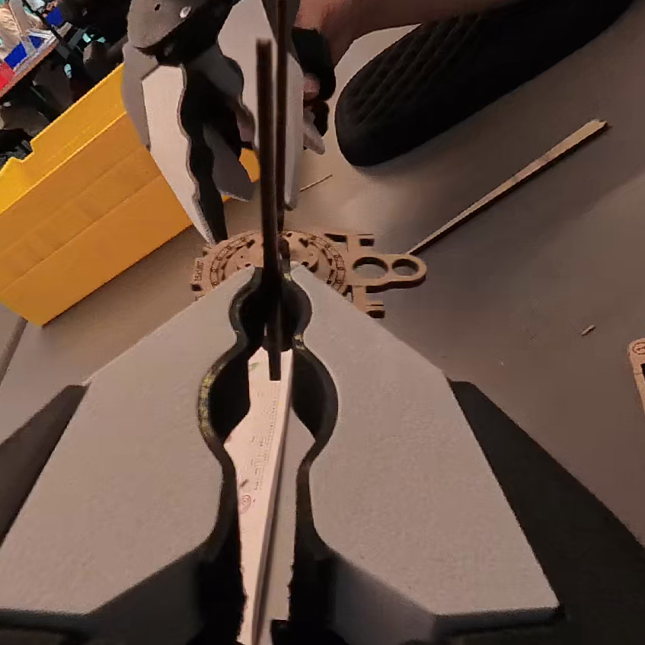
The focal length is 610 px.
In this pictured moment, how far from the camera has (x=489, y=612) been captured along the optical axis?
0.07 meters

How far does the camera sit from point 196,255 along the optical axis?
1.496 ft

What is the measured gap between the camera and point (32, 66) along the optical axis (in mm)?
3804

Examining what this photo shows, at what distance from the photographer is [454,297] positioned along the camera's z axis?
0.883 ft

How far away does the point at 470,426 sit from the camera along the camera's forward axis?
0.293 feet

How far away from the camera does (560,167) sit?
11.19 inches

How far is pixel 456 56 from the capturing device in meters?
0.38
